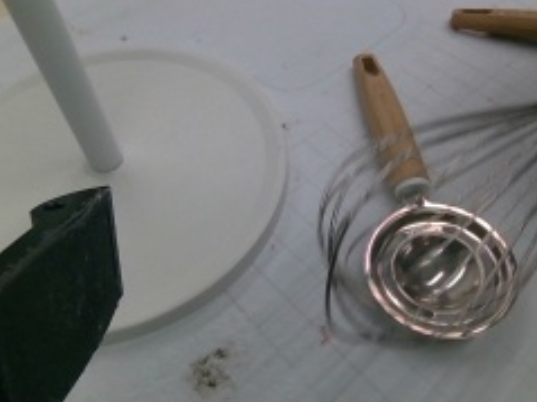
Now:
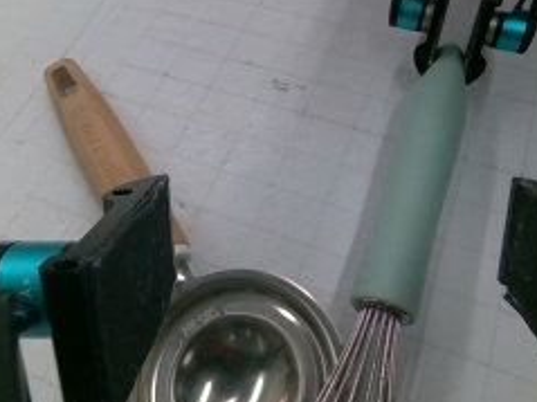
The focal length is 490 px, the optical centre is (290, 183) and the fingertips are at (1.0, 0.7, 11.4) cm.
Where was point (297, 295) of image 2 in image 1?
[497, 238]
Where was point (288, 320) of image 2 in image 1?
[486, 251]
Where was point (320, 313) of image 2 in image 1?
[510, 254]
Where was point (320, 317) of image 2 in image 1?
[508, 259]
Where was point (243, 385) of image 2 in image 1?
[452, 268]
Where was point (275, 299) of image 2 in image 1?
[480, 238]
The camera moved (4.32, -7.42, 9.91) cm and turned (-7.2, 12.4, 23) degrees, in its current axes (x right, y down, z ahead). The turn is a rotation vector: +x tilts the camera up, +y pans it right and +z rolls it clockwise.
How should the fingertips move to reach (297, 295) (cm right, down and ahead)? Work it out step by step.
Same point in image 1: (497, 238)
Lens distortion: small
Corrected for the turn = (497, 238) rotated by (7.2, -12.4, -23) degrees = (376, 116)
Disparity in y = 116 − 295 = -179 px
Pixels from centre = 116 − 183 = -67 px
Depth = (focal length × move down − pixels from centre × move ahead) ÷ disparity = (490 × (-7.42) − (-67) × 9.91) ÷ (-179) = (-3635.8 − (-663.97)) ÷ (-179) = -2971.83 ÷ (-179) = 16.6 cm
Right of the camera = (x − centre x) × depth ÷ focal length = (297 − 290) × 16.6 ÷ 490 = 0.2 cm
Down from the camera = (y − centre y) × depth ÷ focal length = (295 − 183) × 16.6 ÷ 490 = 3.8 cm
From the fingertips = (right, down, depth) − fingertips = (0.2, 3.8, 16.6) − (1.0, 0.7, 11.4) = (-0.8, 3.1, 5.2) cm
Would closing now pinch that exact spot? no
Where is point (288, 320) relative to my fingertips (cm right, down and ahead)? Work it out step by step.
Same point in image 1: (486, 251)
Lens distortion: small
Corrected for the turn = (486, 251) rotated by (7.2, -12.4, -23) degrees = (372, 132)
Disparity in y = 132 − 320 = -188 px
Pixels from centre = 132 − 183 = -51 px
Depth = (focal length × move down − pixels from centre × move ahead) ÷ disparity = (490 × (-7.42) − (-51) × 9.91) ÷ (-188) = (-3635.8 − (-505.41)) ÷ (-188) = -3130.39 ÷ (-188) = 16.7 cm
Right of the camera = (x − centre x) × depth ÷ focal length = (288 − 290) × 16.7 ÷ 490 = -0.1 cm
Down from the camera = (y − centre y) × depth ÷ focal length = (320 − 183) × 16.7 ÷ 490 = 4.7 cm
From the fingertips = (right, down, depth) − fingertips = (-0.1, 4.7, 16.7) − (1.0, 0.7, 11.4) = (-1.1, 4.0, 5.3) cm
Would closing now pinch that exact spot? no
